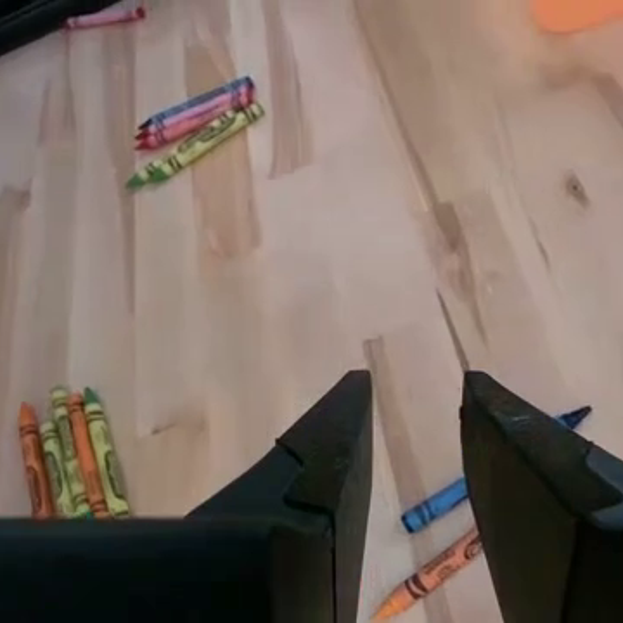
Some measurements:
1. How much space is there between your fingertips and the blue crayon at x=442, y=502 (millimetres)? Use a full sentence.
The blue crayon at x=442, y=502 lies roughly 143 millimetres from the fingertips.
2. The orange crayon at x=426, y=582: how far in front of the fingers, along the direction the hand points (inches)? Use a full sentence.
Along where the gripper points, the separation between its tips and the orange crayon at x=426, y=582 is 3 inches.
